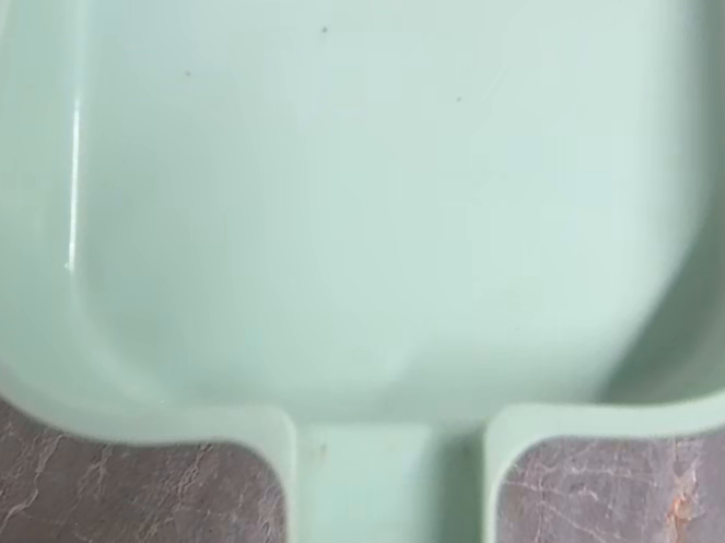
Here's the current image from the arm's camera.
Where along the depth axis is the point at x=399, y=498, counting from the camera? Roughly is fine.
About 9 centimeters.
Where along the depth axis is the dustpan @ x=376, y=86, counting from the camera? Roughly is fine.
About 14 centimeters.
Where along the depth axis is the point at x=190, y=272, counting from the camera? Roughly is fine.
About 14 centimeters.
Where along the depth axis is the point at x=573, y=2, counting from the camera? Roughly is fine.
About 14 centimeters.
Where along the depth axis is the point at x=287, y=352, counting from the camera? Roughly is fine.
About 13 centimeters.
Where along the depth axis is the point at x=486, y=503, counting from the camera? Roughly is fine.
About 9 centimeters.
